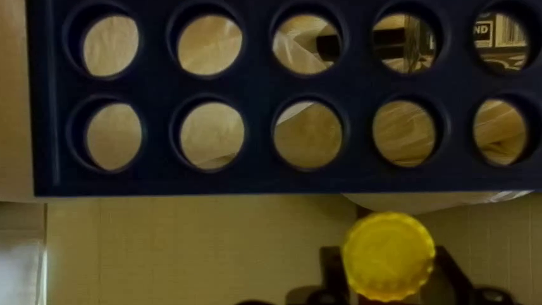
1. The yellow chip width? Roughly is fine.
Somewhere near 31 mm.
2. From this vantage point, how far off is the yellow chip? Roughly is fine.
Around 161 mm.
